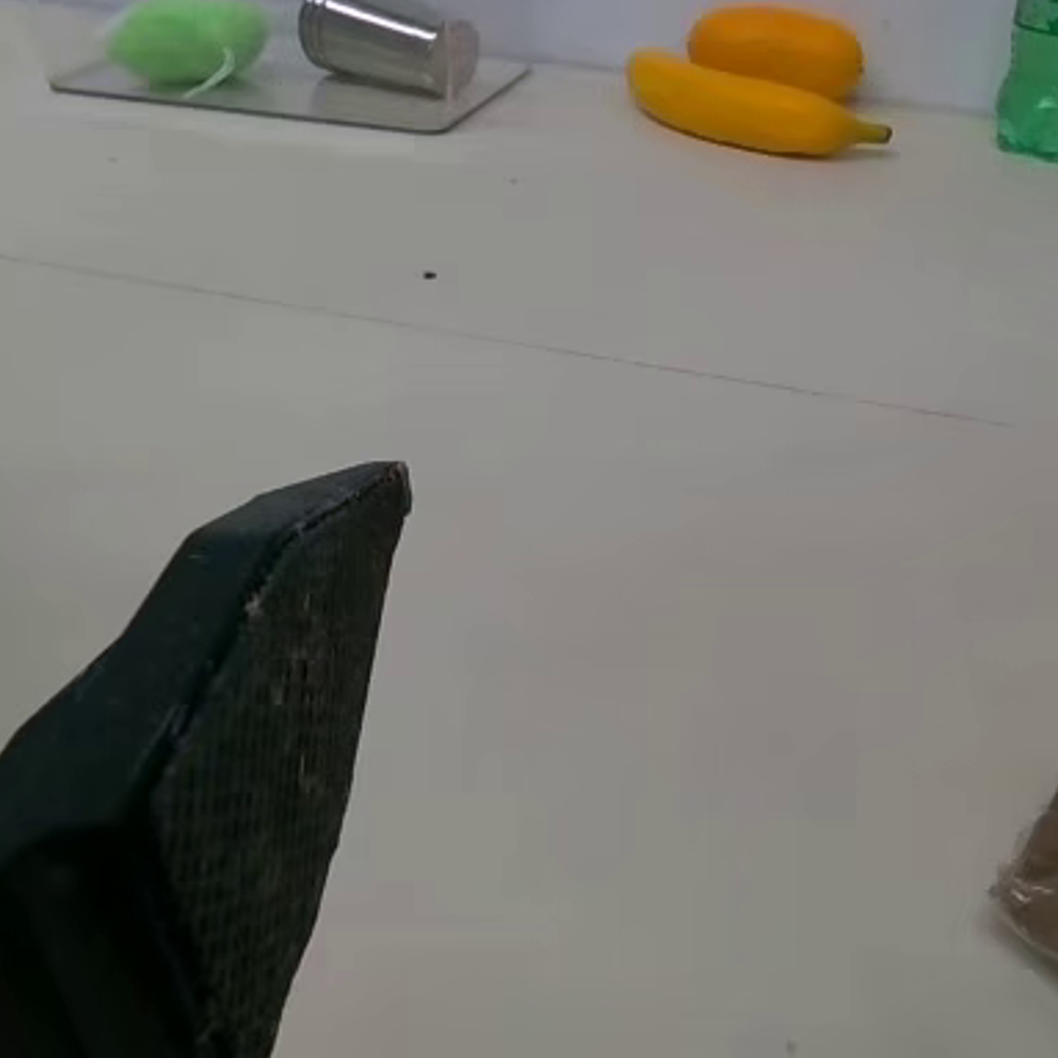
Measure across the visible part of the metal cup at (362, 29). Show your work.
Real size ≈ 10.3 cm
Opposite edges: (302, 9), (475, 66)
Apparent size = √((475 − 302)² + (66 − 9)²) = 182 px
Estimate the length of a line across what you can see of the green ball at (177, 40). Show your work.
Real size ≈ 8.3 cm
Opposite edges: (109, 40), (266, 40)
Apparent size = 266 − 109 = 157 px
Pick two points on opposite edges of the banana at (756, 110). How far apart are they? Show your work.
Real size ≈ 3.8 cm
Opposite edges: (746, 147), (765, 81)
Apparent size = √((765 − 746)² + (147 − 81)²) = 69 px
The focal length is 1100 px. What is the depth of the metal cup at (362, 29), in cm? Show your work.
Depth = focal length × real size ÷ apparent size = 1100 × 10.3 ÷ 182 = 62.3 cm
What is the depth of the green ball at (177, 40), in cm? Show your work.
Depth = focal length × real size ÷ apparent size = 1100 × 8.3 ÷ 157 = 58.2 cm
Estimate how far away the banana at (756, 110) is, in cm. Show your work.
Depth = focal length × real size ÷ apparent size = 1100 × 3.8 ÷ 69 = 60.6 cm
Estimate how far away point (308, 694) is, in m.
0.077
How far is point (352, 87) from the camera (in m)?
0.639
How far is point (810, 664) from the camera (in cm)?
25.2
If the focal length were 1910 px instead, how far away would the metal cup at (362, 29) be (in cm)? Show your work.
Depth = focal length × real size ÷ apparent size = 1910 × 10.3 ÷ 182 = 108.1 cm
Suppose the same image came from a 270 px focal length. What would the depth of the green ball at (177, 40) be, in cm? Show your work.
Depth = focal length × real size ÷ apparent size = 270 × 8.3 ÷ 157 = 14.3 cm
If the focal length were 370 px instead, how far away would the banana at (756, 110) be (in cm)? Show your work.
Depth = focal length × real size ÷ apparent size = 370 × 3.8 ÷ 69 = 20.4 cm
